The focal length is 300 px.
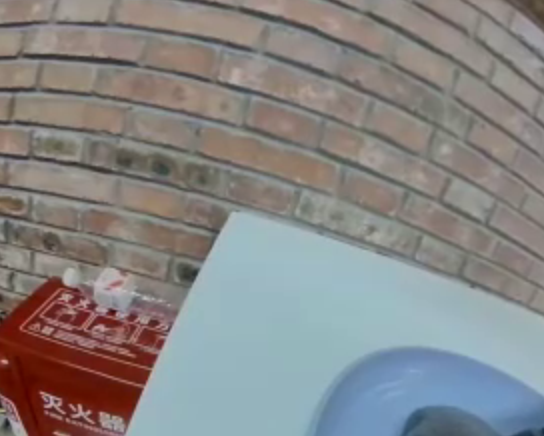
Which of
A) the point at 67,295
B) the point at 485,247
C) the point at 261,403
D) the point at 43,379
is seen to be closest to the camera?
the point at 261,403

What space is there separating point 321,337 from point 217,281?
10.5cm

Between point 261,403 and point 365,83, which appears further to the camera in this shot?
point 365,83

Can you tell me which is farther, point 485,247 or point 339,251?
point 485,247

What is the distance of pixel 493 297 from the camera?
1.858ft

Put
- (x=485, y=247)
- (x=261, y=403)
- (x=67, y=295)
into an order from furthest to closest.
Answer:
(x=485, y=247), (x=67, y=295), (x=261, y=403)

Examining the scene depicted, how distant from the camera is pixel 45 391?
38.6cm

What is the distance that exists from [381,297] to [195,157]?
0.37m

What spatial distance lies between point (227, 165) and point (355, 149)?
0.21m

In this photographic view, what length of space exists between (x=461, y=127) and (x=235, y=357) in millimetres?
548

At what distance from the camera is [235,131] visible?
1.666 feet

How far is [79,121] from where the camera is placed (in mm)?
500

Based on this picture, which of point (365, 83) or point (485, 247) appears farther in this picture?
point (485, 247)

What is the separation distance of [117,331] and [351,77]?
55.8 cm

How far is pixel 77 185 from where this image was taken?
0.52m

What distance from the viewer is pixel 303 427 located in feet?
0.44

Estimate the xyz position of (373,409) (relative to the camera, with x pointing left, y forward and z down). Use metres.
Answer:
(-0.052, 0.127, 0.095)

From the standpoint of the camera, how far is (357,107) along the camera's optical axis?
49.9cm

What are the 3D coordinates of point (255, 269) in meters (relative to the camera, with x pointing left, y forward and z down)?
(0.018, 0.318, 0.053)

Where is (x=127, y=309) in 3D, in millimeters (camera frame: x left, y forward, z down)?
(258, 493, 146)

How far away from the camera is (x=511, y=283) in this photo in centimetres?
56.6

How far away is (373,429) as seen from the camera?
119 millimetres

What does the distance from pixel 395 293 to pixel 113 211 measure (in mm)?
491
